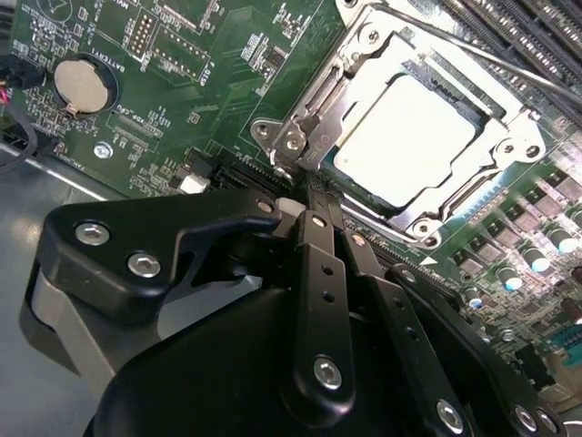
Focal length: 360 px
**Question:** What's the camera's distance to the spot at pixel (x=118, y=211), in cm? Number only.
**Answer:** 8.1

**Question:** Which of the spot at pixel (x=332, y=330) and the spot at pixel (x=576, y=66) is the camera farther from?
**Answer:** spot at pixel (x=576, y=66)

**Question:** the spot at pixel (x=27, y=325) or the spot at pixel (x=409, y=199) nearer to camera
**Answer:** spot at pixel (x=27, y=325)

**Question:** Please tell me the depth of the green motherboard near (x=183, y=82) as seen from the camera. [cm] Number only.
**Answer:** 13.7

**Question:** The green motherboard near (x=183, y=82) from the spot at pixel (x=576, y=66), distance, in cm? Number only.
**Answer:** 14.2

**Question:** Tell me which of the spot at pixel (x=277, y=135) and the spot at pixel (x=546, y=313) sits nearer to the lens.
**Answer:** spot at pixel (x=277, y=135)

